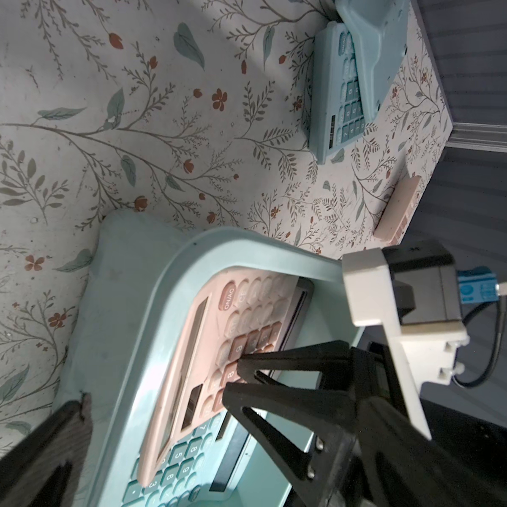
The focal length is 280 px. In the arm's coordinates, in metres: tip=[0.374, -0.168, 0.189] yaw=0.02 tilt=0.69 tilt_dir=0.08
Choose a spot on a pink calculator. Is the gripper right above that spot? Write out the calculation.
Pink calculator: pixel (241, 309)
Spot straight below the gripper: (75, 248)
Offset right in the image ~ 0.071 m
Offset up in the image ~ -0.026 m
Image right, in the arm's axes = (cos(yaw), sin(yaw)) = (cos(0.02), sin(0.02)) = (1.000, 0.020)
Image up, in the arm's axes = (-sin(yaw), cos(yaw)) = (-0.020, 1.000)
Move = offset right * image right + offset up * image up = 0.071 * (1.000, 0.020) + (-0.026) * (-0.020, 1.000) = (0.072, -0.025) m
Goal = tip + move = (0.374, -0.168) + (0.072, -0.025) = (0.446, -0.193) m
Length of the move = sqrt(0.072**2 + (-0.025)**2) = 0.076 m
Lined up (within 0.02 m)? 0.076 >= 0.02, so no
